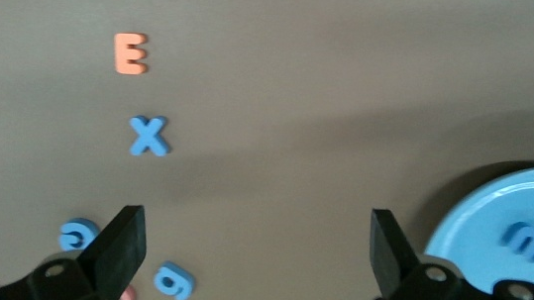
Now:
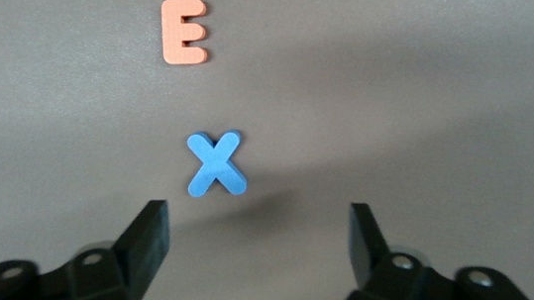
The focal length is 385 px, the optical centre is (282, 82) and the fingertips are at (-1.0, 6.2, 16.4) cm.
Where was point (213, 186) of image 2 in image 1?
[145, 150]
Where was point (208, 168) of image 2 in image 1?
[142, 139]
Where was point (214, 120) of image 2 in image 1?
[148, 109]
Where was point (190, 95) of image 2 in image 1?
[132, 93]
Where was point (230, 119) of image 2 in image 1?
[160, 108]
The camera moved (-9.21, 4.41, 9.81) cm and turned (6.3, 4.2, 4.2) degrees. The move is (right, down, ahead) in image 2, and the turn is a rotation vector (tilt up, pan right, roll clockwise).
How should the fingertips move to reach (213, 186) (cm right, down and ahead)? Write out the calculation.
In image 1: (145, 150)
Lens distortion: small
Without the rotation = (145, 150) rotated by (-6.3, -4.2, -4.2) degrees = (115, 209)
Disparity in x = 115 - 213 = -98 px
Pixels from centre = 115 - 282 = -167 px
Depth = (focal length × move right - pixels from centre × move ahead) / disparity = (385 × (-9.21) - (-167) × 9.81) / (-98) = (-3545.85 - (-1638.27)) / (-98) = -1907.58 / (-98) = 19.5 cm
Right of the camera = (x - centre x) × depth / focal length = (213 - 282) × 19.5 / 385 = -3.5 cm
Down from the camera = (y - centre y) × depth / focal length = (186 - 82) × 19.5 / 385 = 5.3 cm
Offset = (right, down, depth) - fingertips = (-3.5, 5.3, 19.5) - (-1.0, 6.2, 16.4) = (-2.5, -0.9, 3.1) cm
If I closed now, would that point be between the fingertips? no
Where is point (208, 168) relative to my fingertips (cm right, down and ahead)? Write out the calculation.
In image 1: (142, 139)
Lens distortion: small
Without the rotation = (142, 139) rotated by (-6.3, -4.2, -4.2) degrees = (112, 197)
Disparity in x = 112 - 208 = -96 px
Pixels from centre = 112 - 282 = -170 px
Depth = (focal length × move right - pixels from centre × move ahead) / disparity = (385 × (-9.21) - (-170) × 9.81) / (-96) = (-3545.85 - (-1667.7)) / (-96) = -1878.15 / (-96) = 19.6 cm
Right of the camera = (x - centre x) × depth / focal length = (208 - 282) × 19.6 / 385 = -3.8 cm
Down from the camera = (y - centre y) × depth / focal length = (168 - 82) × 19.6 / 385 = 4.4 cm
Offset = (right, down, depth) - fingertips = (-3.8, 4.4, 19.6) - (-1.0, 6.2, 16.4) = (-2.8, -1.8, 3.2) cm
If I closed now, would that point be between the fingertips? no
